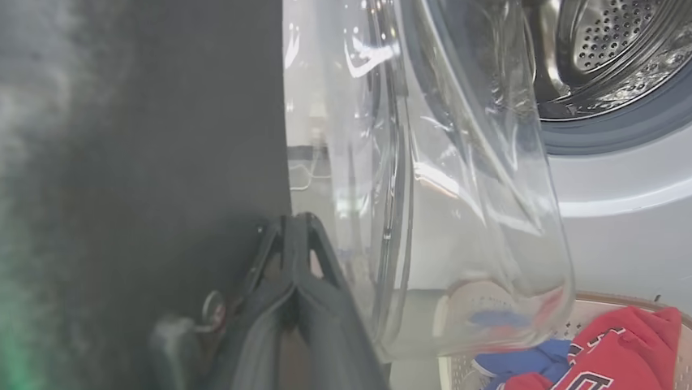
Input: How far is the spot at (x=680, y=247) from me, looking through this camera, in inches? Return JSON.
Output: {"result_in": 20.8}
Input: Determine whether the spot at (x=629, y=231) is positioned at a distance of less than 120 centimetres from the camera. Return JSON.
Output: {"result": true}
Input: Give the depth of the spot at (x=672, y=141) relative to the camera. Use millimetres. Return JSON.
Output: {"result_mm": 477}
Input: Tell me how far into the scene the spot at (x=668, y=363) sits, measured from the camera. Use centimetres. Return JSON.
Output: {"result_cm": 47.1}
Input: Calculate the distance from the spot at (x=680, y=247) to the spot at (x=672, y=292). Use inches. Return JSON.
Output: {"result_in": 3.4}
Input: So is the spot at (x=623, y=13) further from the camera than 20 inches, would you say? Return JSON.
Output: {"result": true}
